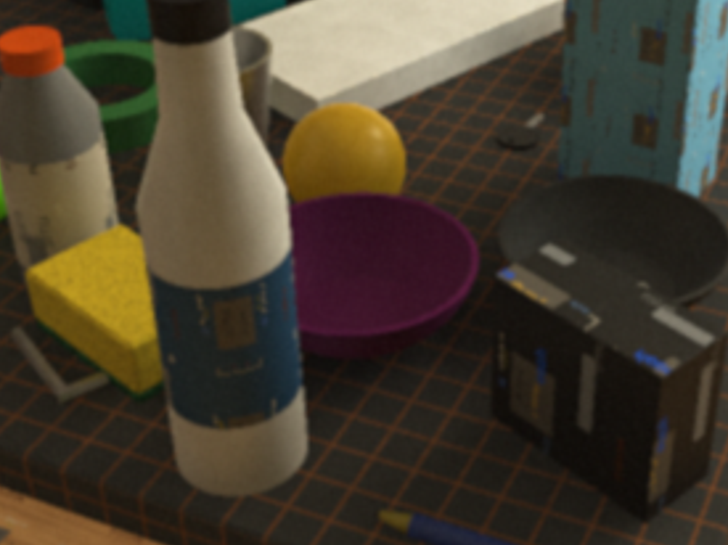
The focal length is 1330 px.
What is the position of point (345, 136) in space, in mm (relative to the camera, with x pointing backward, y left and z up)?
(-726, 10, 75)

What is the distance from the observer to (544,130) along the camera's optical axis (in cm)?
85.0

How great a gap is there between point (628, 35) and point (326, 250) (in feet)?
0.654

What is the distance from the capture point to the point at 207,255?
52.2cm

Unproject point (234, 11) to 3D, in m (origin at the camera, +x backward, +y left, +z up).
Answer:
(-0.983, 0.095, 0.193)

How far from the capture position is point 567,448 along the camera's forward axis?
23.41 inches

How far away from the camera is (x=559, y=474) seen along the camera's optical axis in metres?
0.600

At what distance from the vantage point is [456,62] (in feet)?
2.982

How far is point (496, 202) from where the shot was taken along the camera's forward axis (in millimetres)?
784

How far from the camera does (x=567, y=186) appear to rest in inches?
28.90

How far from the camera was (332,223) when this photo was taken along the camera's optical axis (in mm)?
725

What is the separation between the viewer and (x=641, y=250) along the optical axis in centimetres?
72.8

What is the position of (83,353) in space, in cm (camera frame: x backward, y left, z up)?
(-67.6, 13.9, -4.0)
